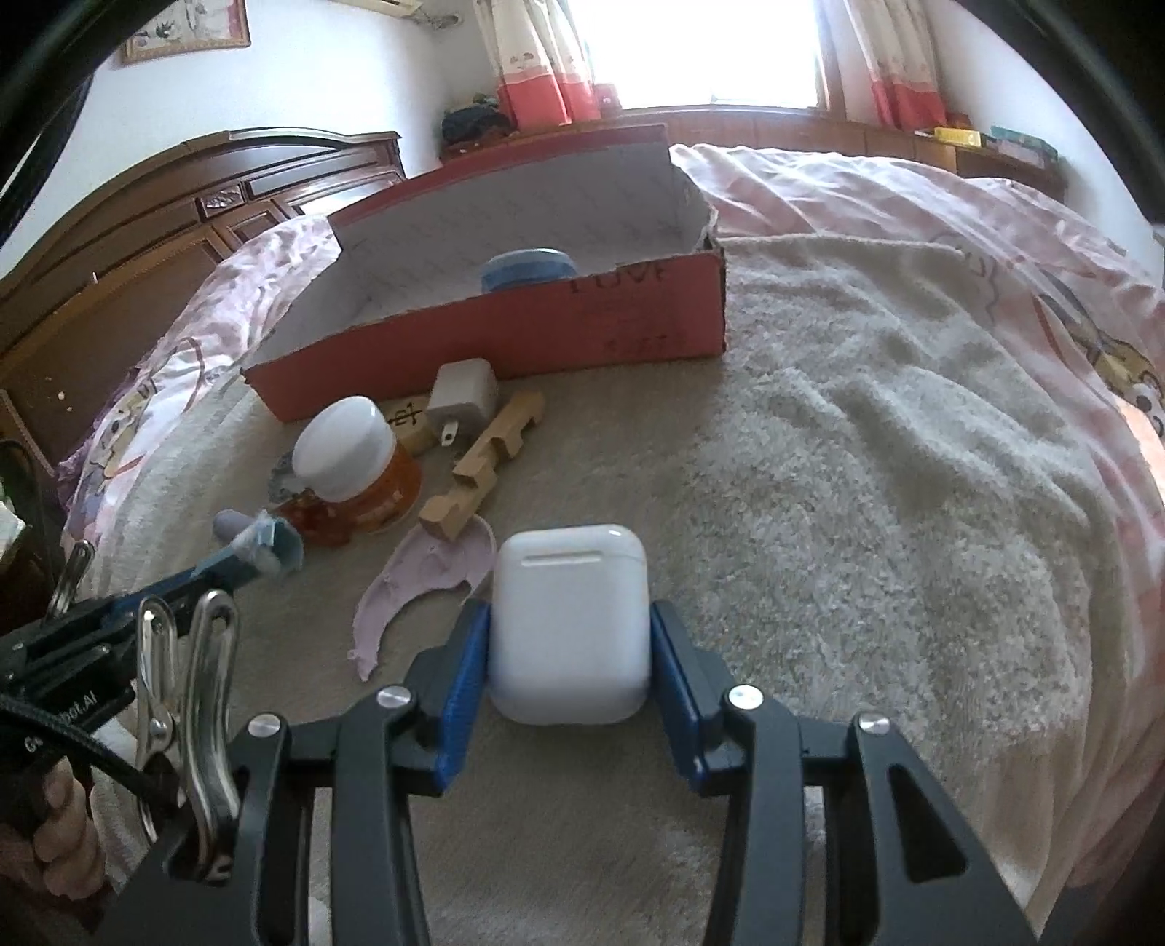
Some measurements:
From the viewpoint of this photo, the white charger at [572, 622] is 10.7 cm away.
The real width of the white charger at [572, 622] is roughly 4.0 cm.
